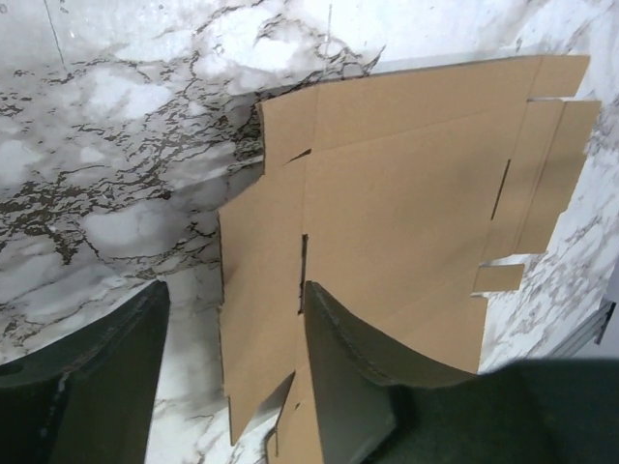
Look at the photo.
The along-axis distance from the fingertips to the cardboard at x=415, y=184 works out to 100 mm.
To bring the tool in line with the cardboard at x=415, y=184, nudge it right.
